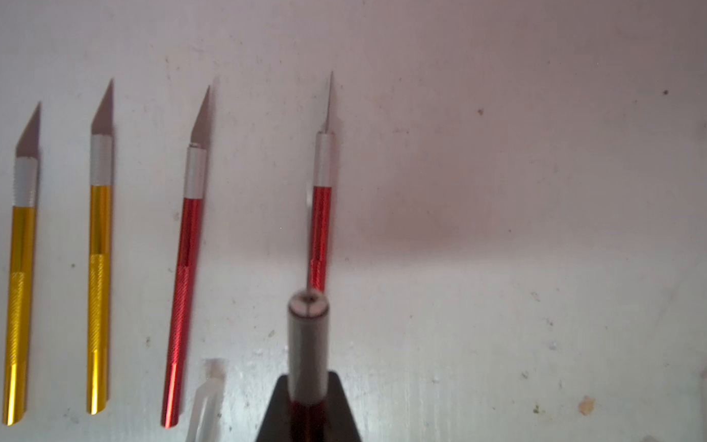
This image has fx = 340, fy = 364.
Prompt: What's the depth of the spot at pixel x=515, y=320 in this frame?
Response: 154mm

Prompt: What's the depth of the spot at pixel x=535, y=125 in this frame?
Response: 145mm

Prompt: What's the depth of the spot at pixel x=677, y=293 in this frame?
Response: 155mm

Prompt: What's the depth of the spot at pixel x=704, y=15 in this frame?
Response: 143mm

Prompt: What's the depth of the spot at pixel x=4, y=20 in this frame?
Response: 127mm

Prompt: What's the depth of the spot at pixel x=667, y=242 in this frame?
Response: 153mm

